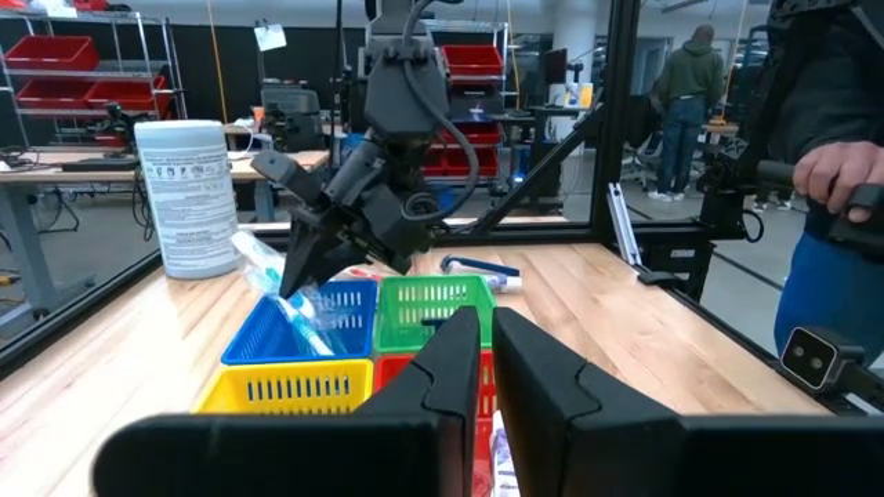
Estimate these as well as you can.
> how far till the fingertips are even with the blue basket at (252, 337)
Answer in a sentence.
Ignoring sideways offset, the blue basket at (252, 337) is ahead of the fingertips along the gripper's pointing direction by 23.6 centimeters.
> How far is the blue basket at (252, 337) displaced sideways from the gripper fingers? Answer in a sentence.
Laterally, the blue basket at (252, 337) lies away from the gripper tips by 17.6 centimeters to the left.
